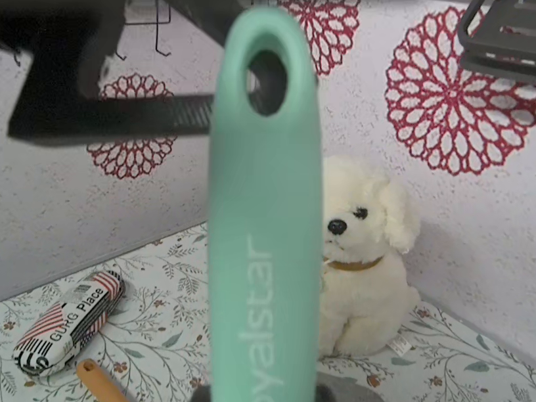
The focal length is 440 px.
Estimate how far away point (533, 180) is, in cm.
54.5
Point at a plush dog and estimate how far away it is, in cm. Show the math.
Location: (369, 297)
Opposite edges: (367, 354), (373, 168)
Span in pixels = √((373 − 367)² + (354 − 168)²) = 186 px
Actual span ≈ 22.0 cm
Depth = focal length × actual span ÷ span in pixels = 440 × 22.0 ÷ 186 = 52.0 cm
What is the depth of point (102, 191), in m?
0.74
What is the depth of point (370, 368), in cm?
53.1
